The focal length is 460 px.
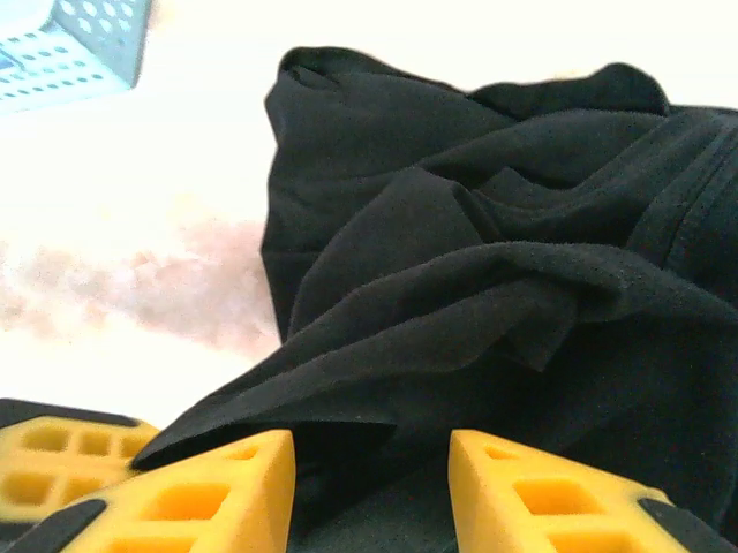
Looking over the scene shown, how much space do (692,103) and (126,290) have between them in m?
0.374

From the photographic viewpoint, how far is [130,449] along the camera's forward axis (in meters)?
0.132

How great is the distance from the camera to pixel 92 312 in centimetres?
32.1

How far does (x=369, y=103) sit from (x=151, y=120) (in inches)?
7.54

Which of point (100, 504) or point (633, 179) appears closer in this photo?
point (100, 504)

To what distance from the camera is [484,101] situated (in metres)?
0.256

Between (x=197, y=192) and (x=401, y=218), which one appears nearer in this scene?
(x=401, y=218)

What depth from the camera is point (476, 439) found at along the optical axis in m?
0.084

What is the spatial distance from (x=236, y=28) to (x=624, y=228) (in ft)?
1.078

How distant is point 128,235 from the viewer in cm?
33.0

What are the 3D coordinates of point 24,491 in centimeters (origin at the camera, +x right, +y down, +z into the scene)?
(-8.3, 5.1, 10.8)

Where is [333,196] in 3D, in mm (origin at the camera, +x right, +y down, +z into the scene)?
(-21, -51, 274)

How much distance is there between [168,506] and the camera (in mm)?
69

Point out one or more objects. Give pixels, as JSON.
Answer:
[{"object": "t-shirt", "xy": [484, 289]}]

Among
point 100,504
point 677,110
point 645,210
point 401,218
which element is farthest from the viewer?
point 677,110

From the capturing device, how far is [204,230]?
1.029ft

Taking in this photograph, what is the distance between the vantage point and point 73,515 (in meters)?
0.060
